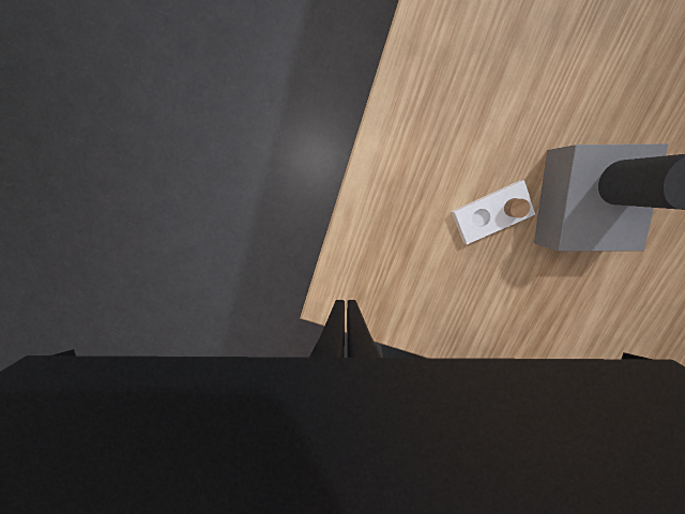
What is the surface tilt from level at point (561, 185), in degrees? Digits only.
90
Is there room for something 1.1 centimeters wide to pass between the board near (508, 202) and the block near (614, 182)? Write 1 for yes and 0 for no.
0
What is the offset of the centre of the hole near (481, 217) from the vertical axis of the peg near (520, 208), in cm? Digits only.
2.7
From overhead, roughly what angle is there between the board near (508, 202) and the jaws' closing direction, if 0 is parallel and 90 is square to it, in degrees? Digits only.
25
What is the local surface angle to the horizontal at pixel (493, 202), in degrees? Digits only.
1
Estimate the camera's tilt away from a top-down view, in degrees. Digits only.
13
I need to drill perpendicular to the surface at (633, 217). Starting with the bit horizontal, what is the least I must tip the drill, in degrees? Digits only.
90
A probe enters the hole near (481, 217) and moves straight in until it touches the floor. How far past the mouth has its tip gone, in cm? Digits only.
0.5
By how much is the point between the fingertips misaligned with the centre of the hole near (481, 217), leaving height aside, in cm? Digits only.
11.5
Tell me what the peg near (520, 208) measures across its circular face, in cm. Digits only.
1.6
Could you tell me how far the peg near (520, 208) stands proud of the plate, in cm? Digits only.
1.1
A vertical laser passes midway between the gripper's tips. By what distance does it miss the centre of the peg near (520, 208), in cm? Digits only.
14.2
